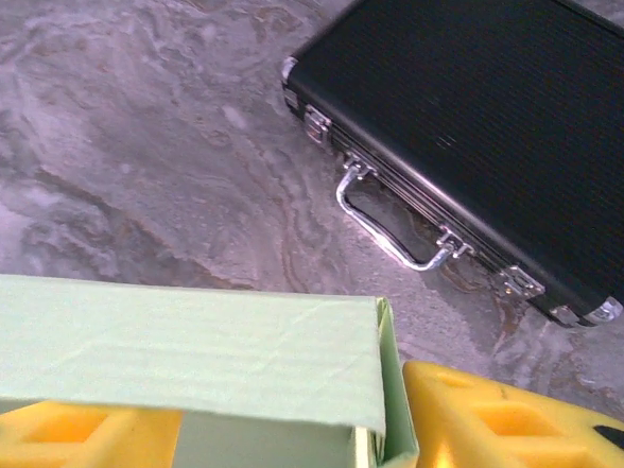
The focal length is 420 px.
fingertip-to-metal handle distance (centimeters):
26
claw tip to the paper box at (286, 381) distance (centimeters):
2
